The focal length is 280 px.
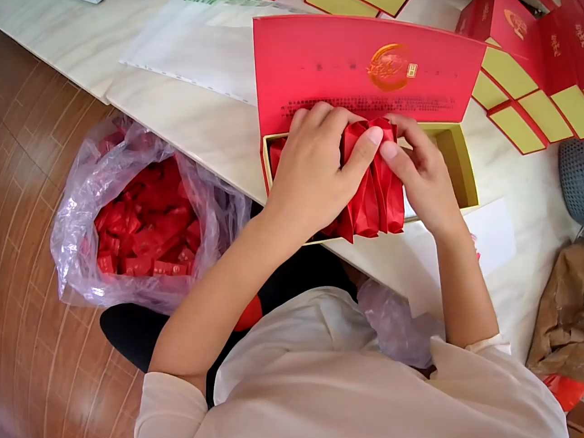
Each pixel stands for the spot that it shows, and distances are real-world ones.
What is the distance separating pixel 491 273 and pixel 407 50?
14.97 inches

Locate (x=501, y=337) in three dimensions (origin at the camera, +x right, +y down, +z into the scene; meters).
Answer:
(0.277, 0.157, 0.269)

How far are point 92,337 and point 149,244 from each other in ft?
2.112

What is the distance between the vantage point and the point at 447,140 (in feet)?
1.131

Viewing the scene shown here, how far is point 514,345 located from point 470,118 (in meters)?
0.450

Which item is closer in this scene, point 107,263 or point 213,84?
point 213,84

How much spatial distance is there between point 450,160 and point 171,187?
0.676 m

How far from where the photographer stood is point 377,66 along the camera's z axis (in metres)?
0.236

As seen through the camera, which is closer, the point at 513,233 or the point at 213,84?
the point at 213,84

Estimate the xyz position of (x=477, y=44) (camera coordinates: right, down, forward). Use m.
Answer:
(0.214, -0.211, 0.228)

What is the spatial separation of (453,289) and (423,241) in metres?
0.098

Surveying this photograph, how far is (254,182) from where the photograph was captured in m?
0.343

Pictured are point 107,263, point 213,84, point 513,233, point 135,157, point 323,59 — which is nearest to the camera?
point 323,59

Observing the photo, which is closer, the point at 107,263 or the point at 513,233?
the point at 513,233

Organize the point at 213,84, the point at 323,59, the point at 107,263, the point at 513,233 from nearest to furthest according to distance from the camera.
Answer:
the point at 323,59 → the point at 213,84 → the point at 513,233 → the point at 107,263

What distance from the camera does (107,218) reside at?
0.695 meters

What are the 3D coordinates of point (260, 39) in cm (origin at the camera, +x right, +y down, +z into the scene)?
(-2.9, -15.4, 20.2)

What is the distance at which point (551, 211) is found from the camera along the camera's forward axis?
41.0 centimetres

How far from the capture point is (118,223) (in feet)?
2.253

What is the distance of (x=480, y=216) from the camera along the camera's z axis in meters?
0.382

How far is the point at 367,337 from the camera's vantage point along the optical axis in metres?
0.455

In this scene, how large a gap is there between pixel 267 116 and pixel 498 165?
1.352 feet

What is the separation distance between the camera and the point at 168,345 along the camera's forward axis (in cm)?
24.8
